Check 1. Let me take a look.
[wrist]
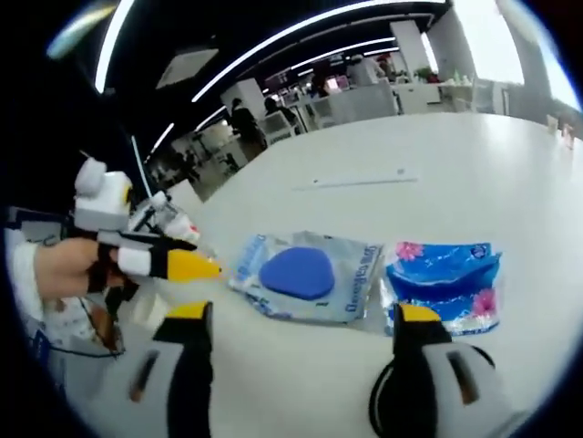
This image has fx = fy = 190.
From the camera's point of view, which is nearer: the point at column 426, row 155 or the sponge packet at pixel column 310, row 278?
the sponge packet at pixel column 310, row 278

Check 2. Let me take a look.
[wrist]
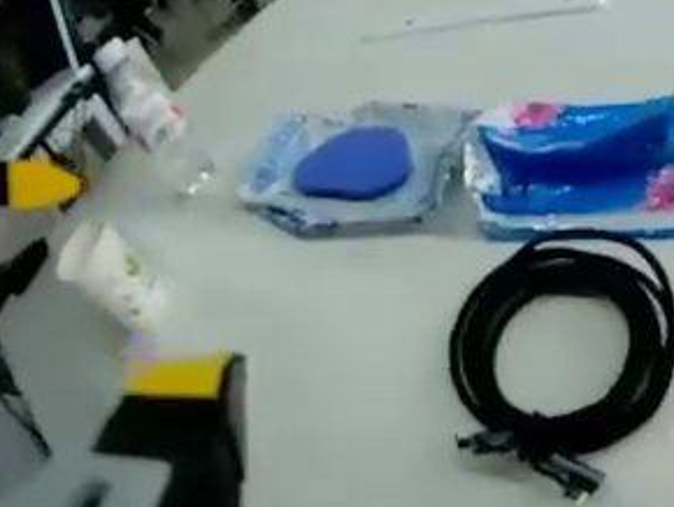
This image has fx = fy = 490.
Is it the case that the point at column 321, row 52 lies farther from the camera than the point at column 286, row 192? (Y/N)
Y

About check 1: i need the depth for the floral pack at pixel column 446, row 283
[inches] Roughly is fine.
5 inches

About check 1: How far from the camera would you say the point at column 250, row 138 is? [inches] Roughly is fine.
131 inches

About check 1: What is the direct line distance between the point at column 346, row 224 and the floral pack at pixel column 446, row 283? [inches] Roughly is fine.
7 inches

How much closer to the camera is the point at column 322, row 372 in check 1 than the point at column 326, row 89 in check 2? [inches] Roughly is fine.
15 inches

